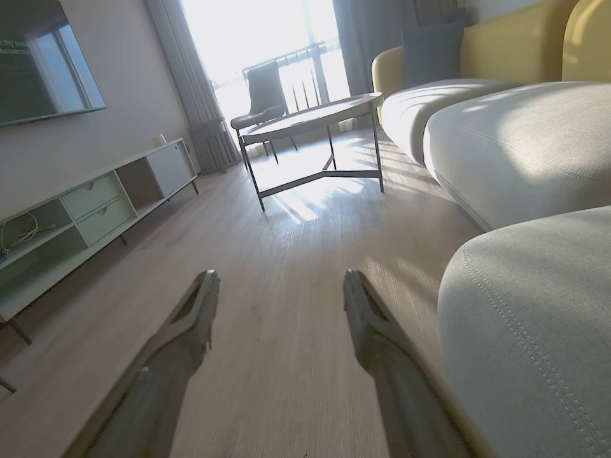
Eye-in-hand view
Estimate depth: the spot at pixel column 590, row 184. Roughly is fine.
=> 59 centimetres.
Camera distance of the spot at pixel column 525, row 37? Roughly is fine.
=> 161 centimetres.
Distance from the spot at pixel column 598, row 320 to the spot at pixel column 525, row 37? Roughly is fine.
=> ~188 centimetres
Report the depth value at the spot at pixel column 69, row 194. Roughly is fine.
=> 153 centimetres from the camera.
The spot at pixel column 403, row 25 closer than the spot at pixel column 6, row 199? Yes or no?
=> no
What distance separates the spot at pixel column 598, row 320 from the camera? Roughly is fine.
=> I'd estimate 29 centimetres.
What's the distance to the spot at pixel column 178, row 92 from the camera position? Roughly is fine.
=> 370 centimetres or so.
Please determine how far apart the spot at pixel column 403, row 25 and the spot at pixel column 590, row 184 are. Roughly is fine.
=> Roughly 363 centimetres.
